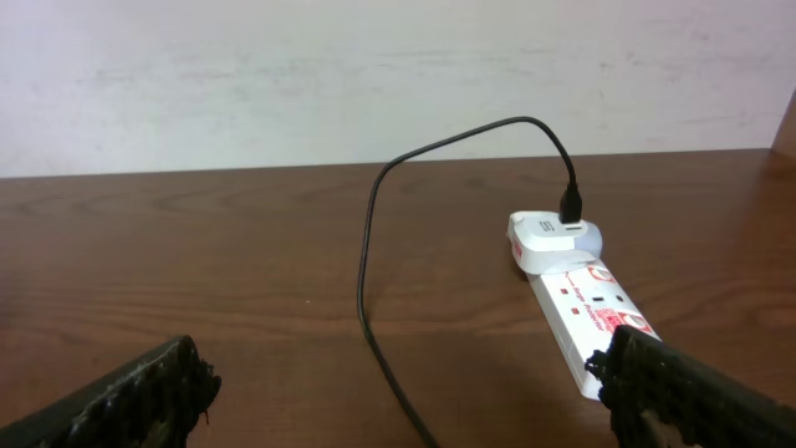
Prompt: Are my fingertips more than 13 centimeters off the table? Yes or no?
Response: Yes.

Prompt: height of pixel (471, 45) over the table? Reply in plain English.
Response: It's 16.2 centimeters up.

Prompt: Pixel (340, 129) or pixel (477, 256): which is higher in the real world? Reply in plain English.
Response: It's pixel (340, 129).

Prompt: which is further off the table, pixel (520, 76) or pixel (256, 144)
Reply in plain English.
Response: It's pixel (520, 76).

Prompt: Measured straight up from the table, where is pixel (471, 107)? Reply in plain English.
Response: Its height is 7.7 centimeters.

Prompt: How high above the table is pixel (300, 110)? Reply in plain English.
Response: It's 8.5 centimeters up.

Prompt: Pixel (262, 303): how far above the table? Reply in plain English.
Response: It's 0.0 centimeters up.

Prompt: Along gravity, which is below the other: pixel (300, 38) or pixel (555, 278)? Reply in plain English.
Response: It's pixel (555, 278).

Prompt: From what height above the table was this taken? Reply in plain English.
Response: It's 24.5 centimeters up.

